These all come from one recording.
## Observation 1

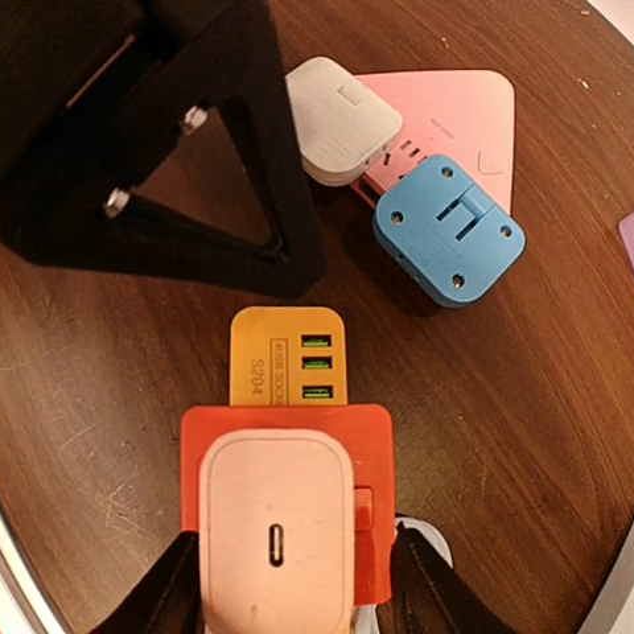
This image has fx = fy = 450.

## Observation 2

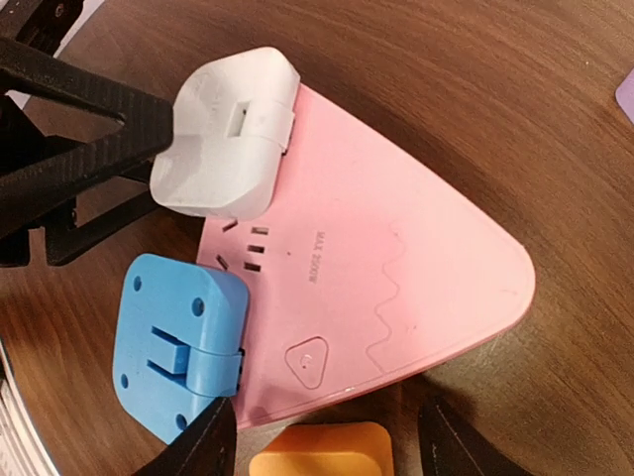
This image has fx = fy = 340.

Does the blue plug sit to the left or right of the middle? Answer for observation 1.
right
